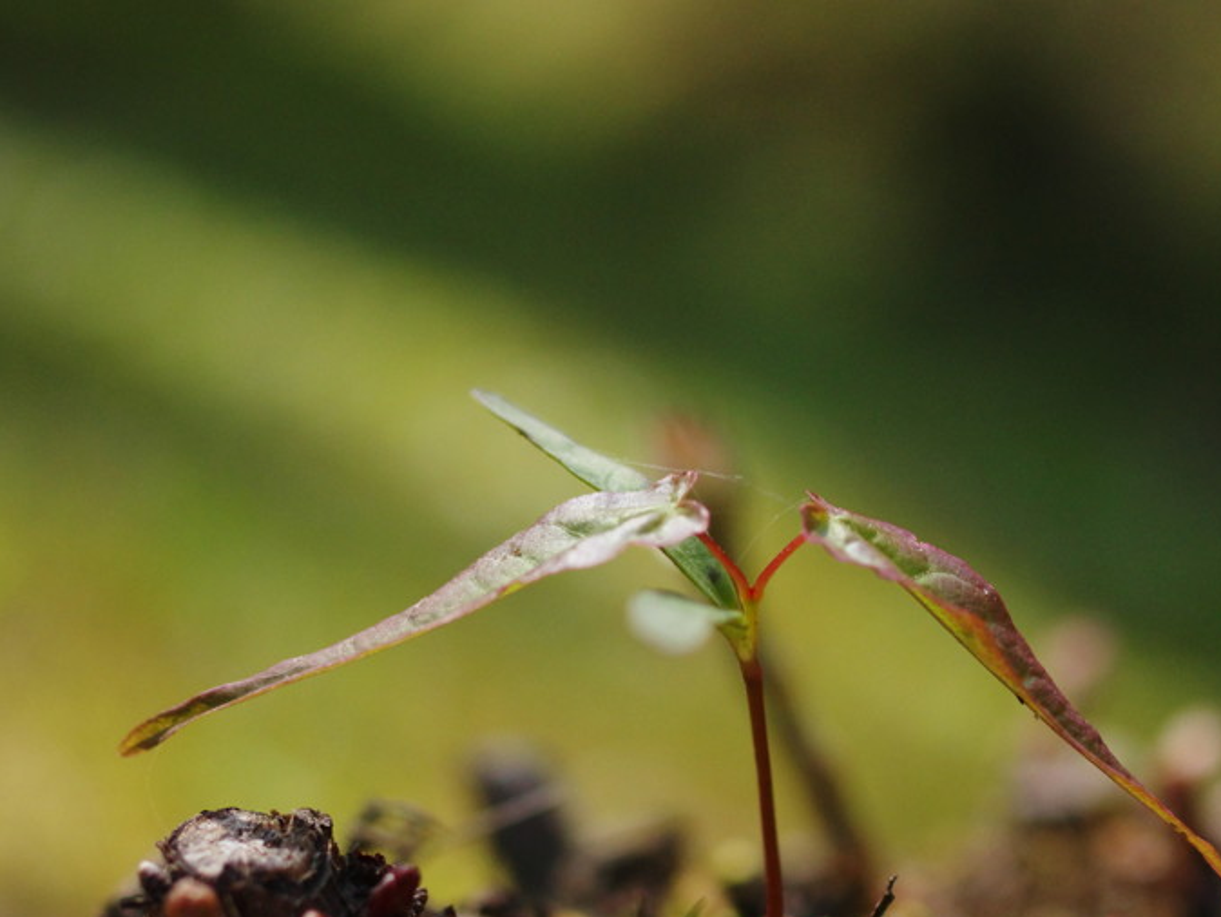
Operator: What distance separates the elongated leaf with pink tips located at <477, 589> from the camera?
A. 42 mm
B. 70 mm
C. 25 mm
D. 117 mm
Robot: D
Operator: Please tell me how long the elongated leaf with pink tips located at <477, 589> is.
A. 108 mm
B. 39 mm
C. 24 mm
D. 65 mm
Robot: B
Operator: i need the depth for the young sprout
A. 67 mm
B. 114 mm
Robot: B
